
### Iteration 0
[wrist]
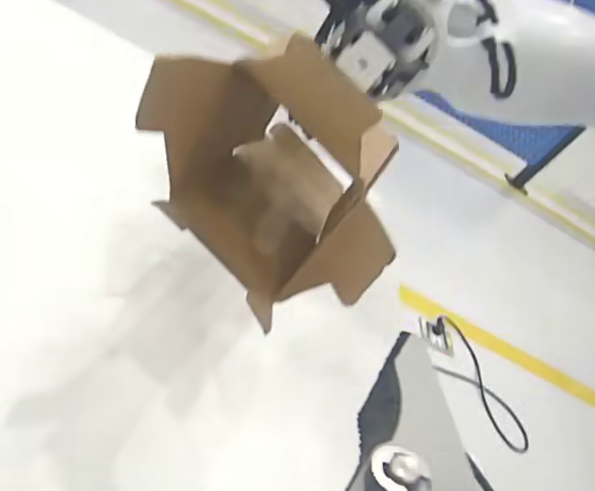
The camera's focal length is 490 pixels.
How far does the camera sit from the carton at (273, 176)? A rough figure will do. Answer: approximately 0.4 m

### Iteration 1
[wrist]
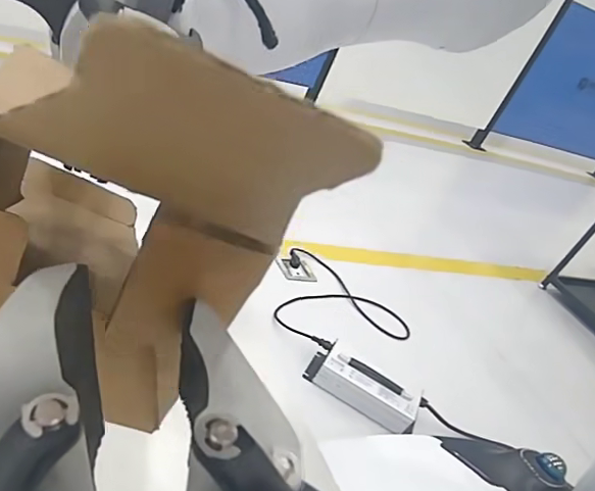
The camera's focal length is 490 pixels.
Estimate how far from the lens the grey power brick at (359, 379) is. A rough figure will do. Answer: approximately 1.3 m
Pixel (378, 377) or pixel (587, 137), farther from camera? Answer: pixel (587, 137)
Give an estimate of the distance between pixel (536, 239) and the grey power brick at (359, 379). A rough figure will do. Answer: approximately 1.9 m
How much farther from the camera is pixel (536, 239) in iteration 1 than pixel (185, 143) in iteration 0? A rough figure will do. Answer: 2.7 m
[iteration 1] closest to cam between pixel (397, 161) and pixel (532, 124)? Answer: pixel (397, 161)

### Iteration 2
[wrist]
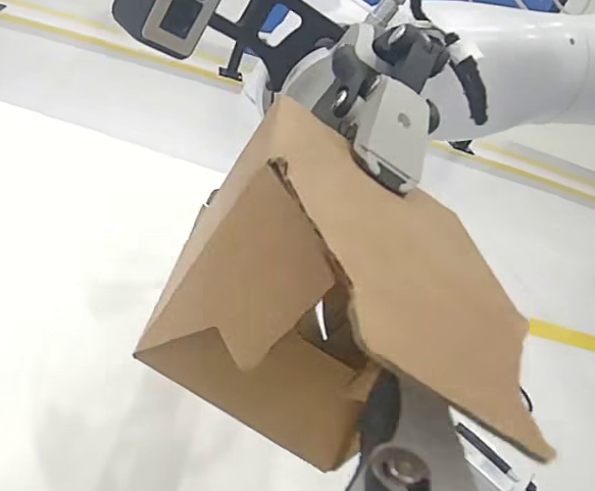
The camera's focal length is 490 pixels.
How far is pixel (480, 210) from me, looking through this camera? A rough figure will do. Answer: approximately 2.7 m
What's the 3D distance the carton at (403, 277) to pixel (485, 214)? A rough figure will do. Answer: approximately 2.7 m
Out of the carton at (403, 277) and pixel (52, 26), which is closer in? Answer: the carton at (403, 277)

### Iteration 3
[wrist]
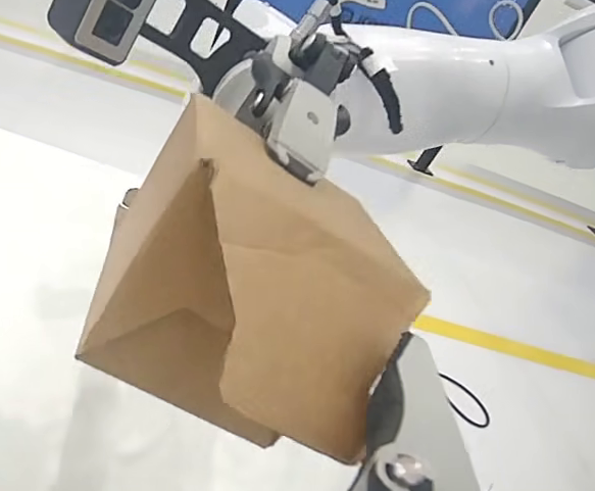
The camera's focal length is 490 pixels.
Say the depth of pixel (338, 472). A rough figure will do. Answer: approximately 0.4 m
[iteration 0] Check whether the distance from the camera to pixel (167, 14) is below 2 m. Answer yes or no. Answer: no
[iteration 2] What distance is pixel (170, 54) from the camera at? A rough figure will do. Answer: approximately 0.2 m
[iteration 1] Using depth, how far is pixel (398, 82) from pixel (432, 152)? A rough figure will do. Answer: approximately 0.6 m
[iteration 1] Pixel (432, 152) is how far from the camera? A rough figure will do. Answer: approximately 3.6 m
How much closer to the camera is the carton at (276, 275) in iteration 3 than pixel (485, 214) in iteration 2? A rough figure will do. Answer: 2.6 m
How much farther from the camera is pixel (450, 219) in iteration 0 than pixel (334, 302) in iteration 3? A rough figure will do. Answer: 2.4 m
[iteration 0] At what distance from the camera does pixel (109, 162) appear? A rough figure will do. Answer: approximately 0.4 m
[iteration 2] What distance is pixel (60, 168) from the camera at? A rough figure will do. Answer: approximately 0.5 m
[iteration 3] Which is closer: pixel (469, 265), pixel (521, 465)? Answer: pixel (521, 465)
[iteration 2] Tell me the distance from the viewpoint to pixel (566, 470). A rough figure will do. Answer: approximately 1.5 m
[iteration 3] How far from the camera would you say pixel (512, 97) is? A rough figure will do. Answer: approximately 0.4 m
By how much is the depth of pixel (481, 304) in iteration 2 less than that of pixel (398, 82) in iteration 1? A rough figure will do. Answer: 3.6 m
